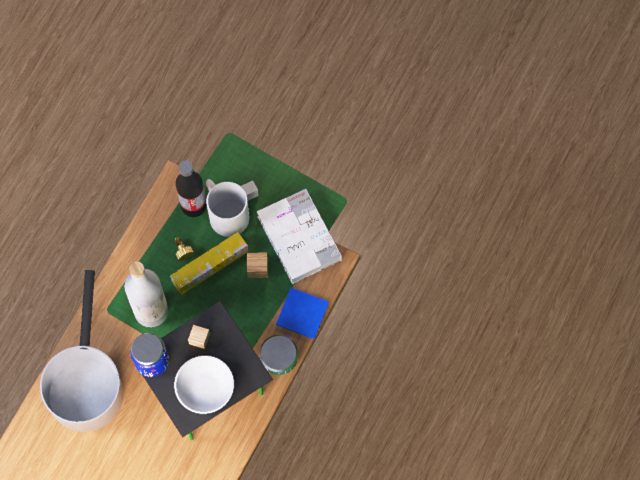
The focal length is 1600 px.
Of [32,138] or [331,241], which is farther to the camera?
[32,138]

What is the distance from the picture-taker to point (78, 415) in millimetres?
3485

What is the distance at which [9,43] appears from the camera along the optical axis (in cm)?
483.2

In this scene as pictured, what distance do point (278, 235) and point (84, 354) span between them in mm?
506

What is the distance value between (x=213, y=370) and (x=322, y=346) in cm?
117.9

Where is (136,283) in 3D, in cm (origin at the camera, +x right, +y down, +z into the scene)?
(-38.3, 9.1, 333.1)

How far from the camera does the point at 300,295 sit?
3.574 metres

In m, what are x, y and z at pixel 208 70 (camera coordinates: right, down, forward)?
(-0.336, -0.510, 4.802)

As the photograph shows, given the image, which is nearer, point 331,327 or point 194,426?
point 194,426

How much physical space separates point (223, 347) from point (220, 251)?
0.273 meters

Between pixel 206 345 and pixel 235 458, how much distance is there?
0.266 meters

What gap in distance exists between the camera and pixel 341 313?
454.8cm

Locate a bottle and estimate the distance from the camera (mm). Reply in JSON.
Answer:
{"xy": [190, 190], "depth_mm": 3499}

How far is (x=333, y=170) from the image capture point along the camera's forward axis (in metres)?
4.694

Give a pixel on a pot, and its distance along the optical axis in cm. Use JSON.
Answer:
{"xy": [82, 378], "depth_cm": 351.3}

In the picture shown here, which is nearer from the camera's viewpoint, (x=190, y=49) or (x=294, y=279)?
(x=294, y=279)

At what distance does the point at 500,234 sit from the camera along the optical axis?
462.7 cm

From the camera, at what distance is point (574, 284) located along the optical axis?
457.6 cm

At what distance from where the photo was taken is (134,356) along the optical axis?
10.758 feet
